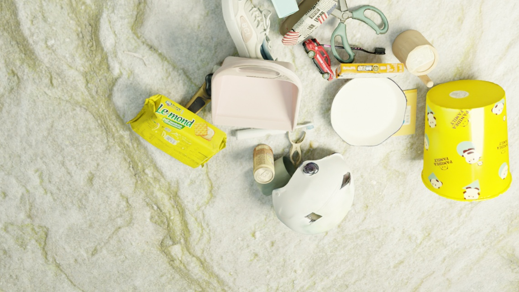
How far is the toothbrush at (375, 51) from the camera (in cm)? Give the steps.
Opposite edges: (321, 45), (385, 51)
True size across the line of sight ≈ 16.0 cm
Size in the image = √((385 − 321)² + (51 − 45)²) = 64 px
Focal length ≈ 420 px
Distance from the camera = focal length × true size ÷ size in the image = 420 × 16.0 ÷ 64 = 105.0 cm
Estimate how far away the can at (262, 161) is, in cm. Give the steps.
Opposite edges: (263, 144), (263, 183)
True size across the line of sight ≈ 11.2 cm
Size in the image = 183 − 144 = 39 px
Distance from the camera = focal length × true size ÷ size in the image = 420 × 11.2 ÷ 39 = 120.6 cm
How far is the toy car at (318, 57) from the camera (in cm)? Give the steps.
Opposite edges: (307, 39), (334, 78)
True size across the line of sight ≈ 11.8 cm
Size in the image = √((334 − 307)² + (78 − 39)²) = 47 px
Distance from the camera = focal length × true size ÷ size in the image = 420 × 11.8 ÷ 47 = 105.4 cm
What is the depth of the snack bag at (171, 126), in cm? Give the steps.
Opposite edges: (145, 99), (224, 148)
True size across the line of sight ≈ 24.5 cm
Size in the image = √((224 − 145)² + (148 − 99)²) = 93 px
Distance from the camera = focal length × true size ÷ size in the image = 420 × 24.5 ÷ 93 = 110.6 cm
